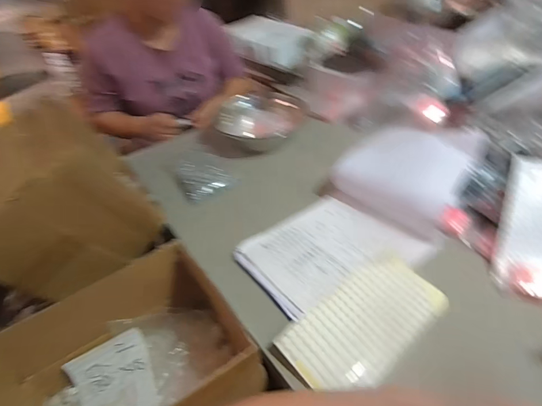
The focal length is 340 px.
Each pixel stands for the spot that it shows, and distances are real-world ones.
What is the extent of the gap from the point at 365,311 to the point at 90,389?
469mm

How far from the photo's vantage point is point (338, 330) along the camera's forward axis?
0.47 meters

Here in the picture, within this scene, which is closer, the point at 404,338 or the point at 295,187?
the point at 404,338

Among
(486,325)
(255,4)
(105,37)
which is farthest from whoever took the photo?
(255,4)

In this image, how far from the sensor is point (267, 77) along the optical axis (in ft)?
4.56

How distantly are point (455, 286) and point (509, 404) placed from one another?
243 millimetres

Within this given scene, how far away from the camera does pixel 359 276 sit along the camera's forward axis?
21.04 inches

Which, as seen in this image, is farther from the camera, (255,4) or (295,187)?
(255,4)

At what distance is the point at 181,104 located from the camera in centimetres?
111.9

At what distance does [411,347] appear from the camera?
462 mm

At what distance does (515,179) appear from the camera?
0.56m

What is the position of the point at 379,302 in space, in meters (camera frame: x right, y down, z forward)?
(0.159, 0.146, 0.506)

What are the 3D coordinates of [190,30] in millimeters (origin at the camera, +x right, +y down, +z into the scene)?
(-221, -473, 943)

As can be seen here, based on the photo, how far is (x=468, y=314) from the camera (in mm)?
492

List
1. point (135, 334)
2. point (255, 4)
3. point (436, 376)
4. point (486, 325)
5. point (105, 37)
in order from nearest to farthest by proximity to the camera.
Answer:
1. point (436, 376)
2. point (486, 325)
3. point (135, 334)
4. point (105, 37)
5. point (255, 4)

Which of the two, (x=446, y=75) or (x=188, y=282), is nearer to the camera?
(x=188, y=282)

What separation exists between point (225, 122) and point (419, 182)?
49.7cm

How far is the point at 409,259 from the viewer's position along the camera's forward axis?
0.56 meters

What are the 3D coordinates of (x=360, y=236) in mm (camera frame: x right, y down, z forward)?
(156, 59, 602)

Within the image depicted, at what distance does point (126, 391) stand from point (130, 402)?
1.9cm

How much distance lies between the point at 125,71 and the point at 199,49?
0.753ft

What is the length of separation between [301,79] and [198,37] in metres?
0.43

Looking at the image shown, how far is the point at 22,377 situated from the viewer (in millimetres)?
539
